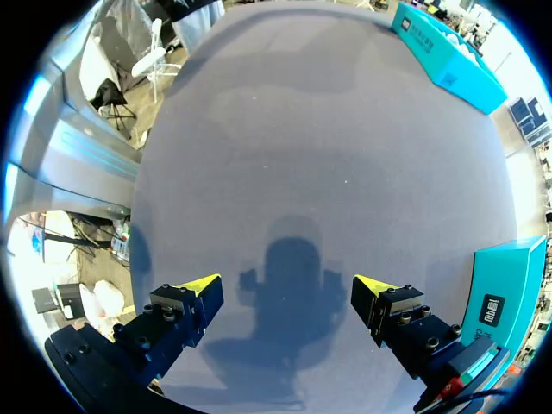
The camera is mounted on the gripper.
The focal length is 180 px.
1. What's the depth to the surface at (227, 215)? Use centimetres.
23.0 cm.
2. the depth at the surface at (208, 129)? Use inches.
9.9 in.
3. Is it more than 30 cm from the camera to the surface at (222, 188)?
Nope.
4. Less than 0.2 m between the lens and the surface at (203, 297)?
Yep.
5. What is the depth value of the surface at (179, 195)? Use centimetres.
23.8 cm.
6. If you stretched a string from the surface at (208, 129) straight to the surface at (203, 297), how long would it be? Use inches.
10.4 in.
